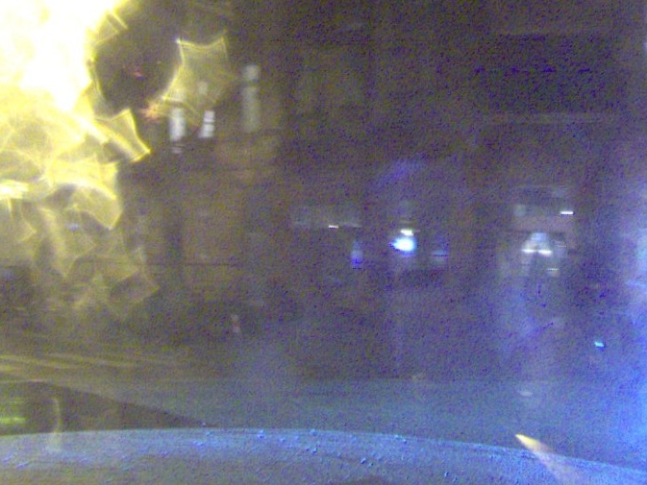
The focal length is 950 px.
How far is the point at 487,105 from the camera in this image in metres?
19.8

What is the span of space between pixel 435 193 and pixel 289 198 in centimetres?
429

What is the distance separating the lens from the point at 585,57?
64.7 feet

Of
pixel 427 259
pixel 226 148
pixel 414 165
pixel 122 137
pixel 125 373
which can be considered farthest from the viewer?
pixel 122 137

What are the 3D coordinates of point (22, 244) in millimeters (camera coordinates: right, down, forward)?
(-13611, 92, 43155)

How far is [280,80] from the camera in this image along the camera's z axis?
26916 mm

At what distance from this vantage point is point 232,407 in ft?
31.3

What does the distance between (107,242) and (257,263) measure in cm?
1011

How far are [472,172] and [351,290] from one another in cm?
510

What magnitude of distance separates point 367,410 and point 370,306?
35.6ft

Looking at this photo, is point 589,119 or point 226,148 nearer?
point 589,119

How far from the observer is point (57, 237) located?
112 ft

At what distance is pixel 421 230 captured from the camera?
2464 centimetres

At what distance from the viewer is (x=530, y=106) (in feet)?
64.5

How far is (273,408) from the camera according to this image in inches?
382

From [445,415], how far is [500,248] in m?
11.8

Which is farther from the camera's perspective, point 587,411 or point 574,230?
point 574,230

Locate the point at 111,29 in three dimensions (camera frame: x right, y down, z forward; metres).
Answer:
(-4.35, -4.21, 19.53)

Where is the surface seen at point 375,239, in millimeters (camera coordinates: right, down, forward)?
(1290, -70, 23214)

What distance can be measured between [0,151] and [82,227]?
35.8 feet

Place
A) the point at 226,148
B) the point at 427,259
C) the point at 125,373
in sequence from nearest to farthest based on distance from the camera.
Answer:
the point at 125,373 < the point at 427,259 < the point at 226,148

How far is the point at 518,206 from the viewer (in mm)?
20873

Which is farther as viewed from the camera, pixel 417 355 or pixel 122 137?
pixel 122 137
